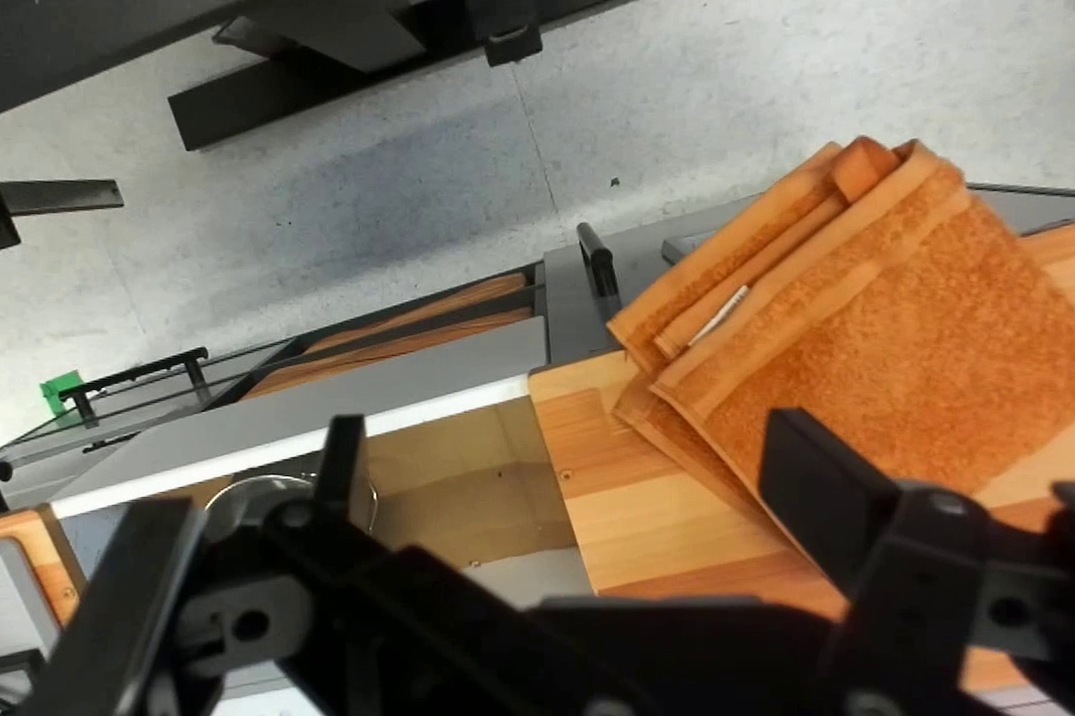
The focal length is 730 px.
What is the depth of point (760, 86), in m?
0.88
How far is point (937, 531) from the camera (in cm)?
10.8
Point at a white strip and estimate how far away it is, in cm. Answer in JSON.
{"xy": [509, 389], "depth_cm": 42.1}
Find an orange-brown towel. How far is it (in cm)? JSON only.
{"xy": [907, 331], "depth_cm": 35.7}
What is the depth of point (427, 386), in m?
0.46
